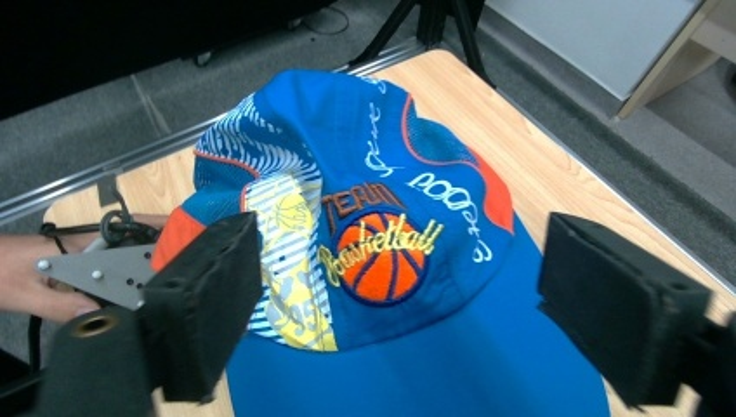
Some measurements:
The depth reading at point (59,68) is 120.8 centimeters.
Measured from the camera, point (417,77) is 57.5 centimeters away.
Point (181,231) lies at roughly 20.7 centimeters from the camera.
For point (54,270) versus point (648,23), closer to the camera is point (54,270).
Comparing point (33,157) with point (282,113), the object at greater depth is point (33,157).
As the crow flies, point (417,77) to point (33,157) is 140.4 centimeters.
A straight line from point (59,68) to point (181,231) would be 141.8 centimeters long.
